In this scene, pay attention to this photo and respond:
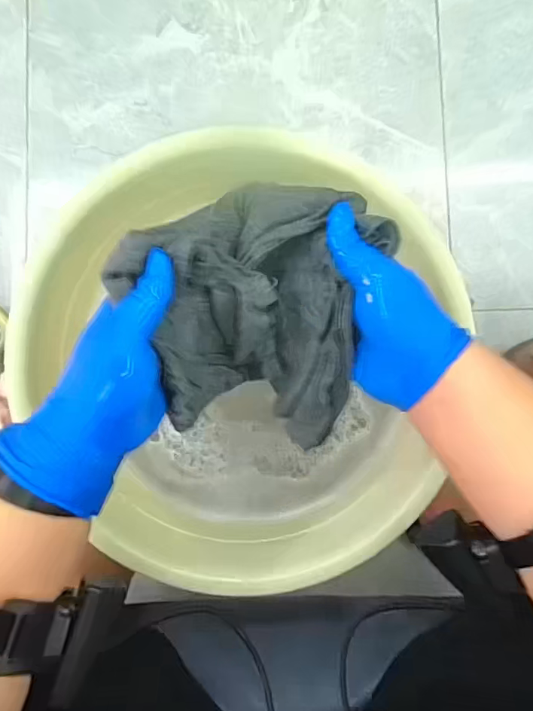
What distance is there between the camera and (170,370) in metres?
0.305

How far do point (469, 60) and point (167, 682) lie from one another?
45.75 inches

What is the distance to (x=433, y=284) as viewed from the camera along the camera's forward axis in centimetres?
41.7

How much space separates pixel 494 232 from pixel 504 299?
0.140 metres

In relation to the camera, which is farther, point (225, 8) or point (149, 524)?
point (225, 8)

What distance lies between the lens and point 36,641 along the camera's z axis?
27.0 cm

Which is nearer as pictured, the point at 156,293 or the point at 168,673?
the point at 156,293

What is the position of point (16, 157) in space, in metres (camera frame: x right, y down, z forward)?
(-0.504, -0.401, 0.897)

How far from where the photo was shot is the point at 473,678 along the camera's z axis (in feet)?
1.250

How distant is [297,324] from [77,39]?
0.932 m

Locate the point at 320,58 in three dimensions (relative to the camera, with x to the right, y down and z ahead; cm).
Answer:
(11.1, -61.3, 91.7)

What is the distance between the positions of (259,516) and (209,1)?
1.012 meters

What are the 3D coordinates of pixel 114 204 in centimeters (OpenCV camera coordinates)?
(-14.7, -14.6, 42.8)

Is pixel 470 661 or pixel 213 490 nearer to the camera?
pixel 470 661

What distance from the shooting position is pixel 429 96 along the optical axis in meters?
0.921

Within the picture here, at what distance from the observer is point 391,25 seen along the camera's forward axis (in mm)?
936

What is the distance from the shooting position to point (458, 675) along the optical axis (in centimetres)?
38.8

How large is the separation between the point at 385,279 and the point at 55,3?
1049 mm

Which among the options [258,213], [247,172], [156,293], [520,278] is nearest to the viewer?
[156,293]

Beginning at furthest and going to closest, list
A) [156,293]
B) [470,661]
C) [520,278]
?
[520,278], [470,661], [156,293]

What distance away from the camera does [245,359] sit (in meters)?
0.373

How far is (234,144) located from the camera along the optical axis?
1.484ft

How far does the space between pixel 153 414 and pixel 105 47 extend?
0.944 m
